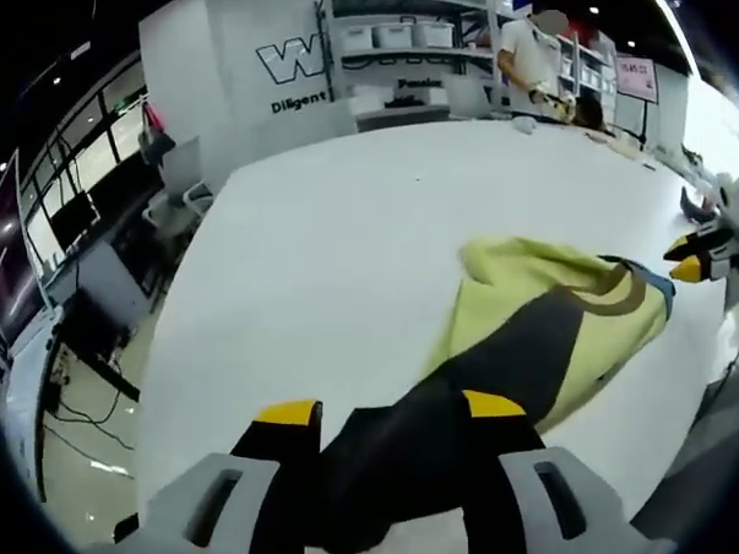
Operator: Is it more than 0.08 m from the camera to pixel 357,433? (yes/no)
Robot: yes
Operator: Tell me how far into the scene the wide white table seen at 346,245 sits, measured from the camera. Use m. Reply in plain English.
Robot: It's roughly 0.345 m from the lens.
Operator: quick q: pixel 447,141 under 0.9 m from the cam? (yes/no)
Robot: yes
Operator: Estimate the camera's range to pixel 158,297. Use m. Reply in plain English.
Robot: Pixel 158,297 sits about 1.555 m away.
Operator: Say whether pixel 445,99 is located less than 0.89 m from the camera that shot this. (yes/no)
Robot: no
